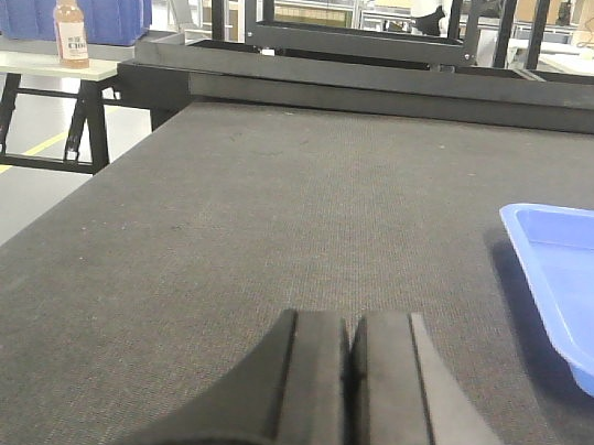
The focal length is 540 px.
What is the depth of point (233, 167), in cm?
64.1
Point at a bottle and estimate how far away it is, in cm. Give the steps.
Position in the image: (69, 29)
Opposite edges: (55, 32), (84, 29)
Apparent size = sqrt((84 - 55)^2 + (32 - 29)^2) = 29 px
Real size: about 5.6 cm
Distance = focal length * real size / apparent size = 540 * 5.6 / 29 = 104.3 cm
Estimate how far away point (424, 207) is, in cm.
57.5
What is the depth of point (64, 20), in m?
1.082
